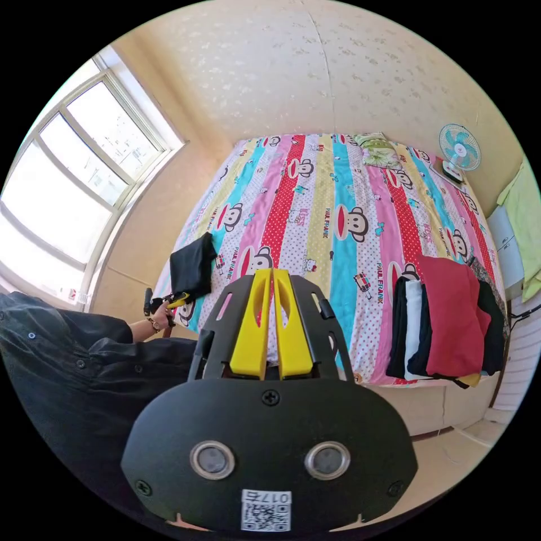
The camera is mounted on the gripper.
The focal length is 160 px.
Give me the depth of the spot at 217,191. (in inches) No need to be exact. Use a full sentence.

Along the camera's viewing axis, the spot at 217,191 is 39 inches out.

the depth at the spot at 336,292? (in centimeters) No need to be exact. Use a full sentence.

The distance between the lens and the spot at 336,292 is 60 centimeters.

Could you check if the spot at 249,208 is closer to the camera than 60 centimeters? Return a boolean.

False

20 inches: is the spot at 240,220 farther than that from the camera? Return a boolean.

True

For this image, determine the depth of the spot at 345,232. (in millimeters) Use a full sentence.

The spot at 345,232 appears at a camera distance of 665 millimeters.

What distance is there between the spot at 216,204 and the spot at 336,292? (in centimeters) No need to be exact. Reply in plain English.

Straight-line distance, the spot at 216,204 to the spot at 336,292: 90 centimeters.

